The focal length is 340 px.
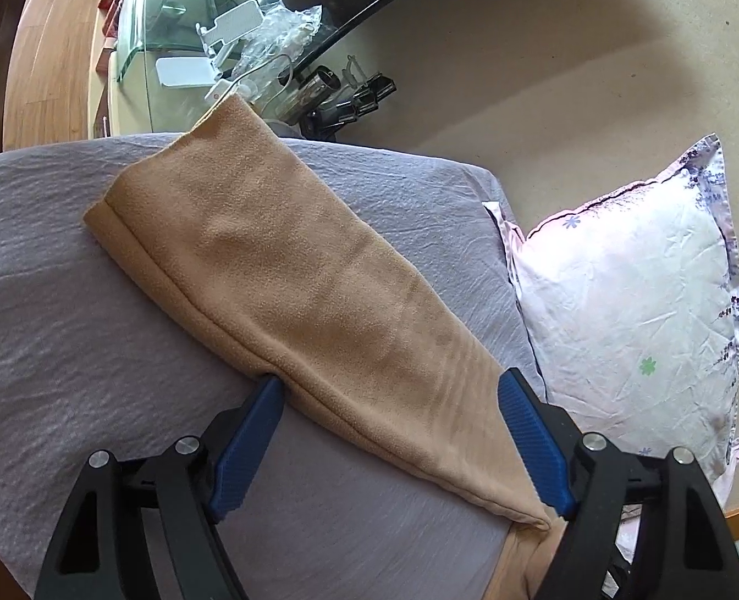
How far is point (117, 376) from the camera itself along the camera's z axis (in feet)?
0.261

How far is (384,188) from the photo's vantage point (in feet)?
0.691

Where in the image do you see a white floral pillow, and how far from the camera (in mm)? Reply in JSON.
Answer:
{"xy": [629, 325], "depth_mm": 294}

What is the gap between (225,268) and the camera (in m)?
0.111

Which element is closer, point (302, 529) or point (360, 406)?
point (302, 529)

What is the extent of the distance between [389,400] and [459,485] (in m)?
0.078

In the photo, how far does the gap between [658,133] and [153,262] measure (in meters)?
0.590

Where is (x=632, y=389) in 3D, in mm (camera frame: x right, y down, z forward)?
(303, 110, 298)

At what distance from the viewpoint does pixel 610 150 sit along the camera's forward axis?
37.6 cm

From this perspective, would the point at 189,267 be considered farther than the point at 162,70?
No

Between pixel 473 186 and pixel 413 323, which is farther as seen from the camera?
pixel 473 186

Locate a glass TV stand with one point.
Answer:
(183, 33)

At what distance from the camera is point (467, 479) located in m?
0.180

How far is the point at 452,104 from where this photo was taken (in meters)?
0.491

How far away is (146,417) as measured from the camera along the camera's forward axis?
84 millimetres

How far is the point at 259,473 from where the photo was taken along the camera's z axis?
10.7cm

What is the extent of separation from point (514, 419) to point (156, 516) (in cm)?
12.1

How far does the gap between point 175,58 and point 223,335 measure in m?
0.540

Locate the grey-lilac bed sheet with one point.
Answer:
(63, 325)

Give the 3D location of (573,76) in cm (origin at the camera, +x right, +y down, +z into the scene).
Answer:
(30.9, -34.2, 36.4)
